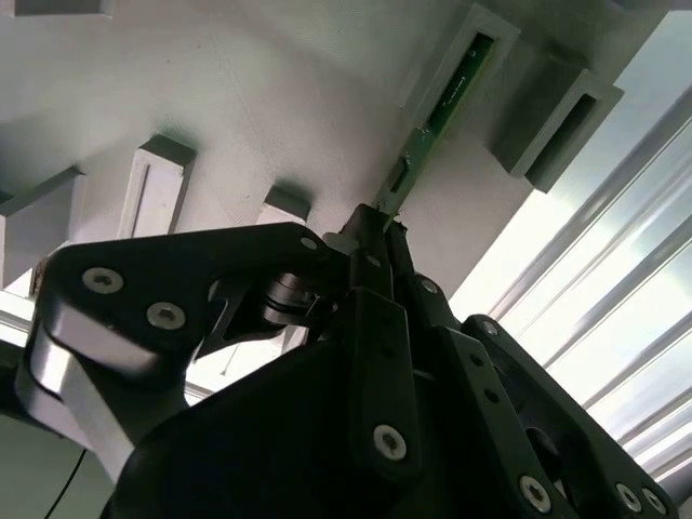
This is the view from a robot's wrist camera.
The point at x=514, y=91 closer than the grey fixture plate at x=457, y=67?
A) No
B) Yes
A) No
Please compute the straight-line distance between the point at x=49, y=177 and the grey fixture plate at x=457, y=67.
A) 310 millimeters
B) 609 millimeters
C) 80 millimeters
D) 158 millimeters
D) 158 millimeters
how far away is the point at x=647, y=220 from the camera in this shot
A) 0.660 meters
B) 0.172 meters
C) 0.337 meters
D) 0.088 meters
B) 0.172 meters
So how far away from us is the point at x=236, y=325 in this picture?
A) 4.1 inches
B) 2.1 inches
A) 4.1 inches
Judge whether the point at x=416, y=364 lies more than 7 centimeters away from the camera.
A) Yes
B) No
A) Yes
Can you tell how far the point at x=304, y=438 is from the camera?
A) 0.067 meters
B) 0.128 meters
A) 0.067 meters
